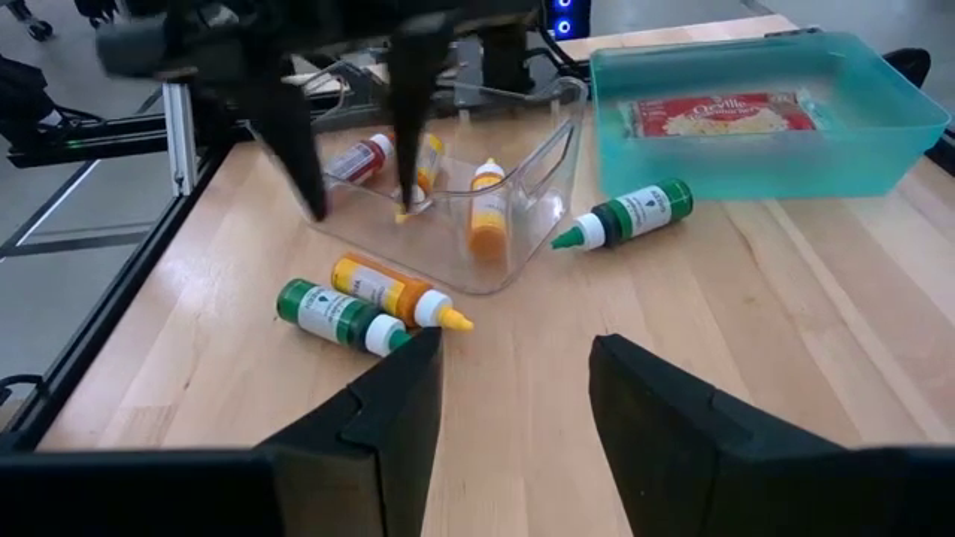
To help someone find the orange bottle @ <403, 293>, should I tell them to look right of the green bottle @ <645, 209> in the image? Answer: no
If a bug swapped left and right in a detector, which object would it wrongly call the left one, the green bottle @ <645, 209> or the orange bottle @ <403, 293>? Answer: the green bottle
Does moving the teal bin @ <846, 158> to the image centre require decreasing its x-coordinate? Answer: yes
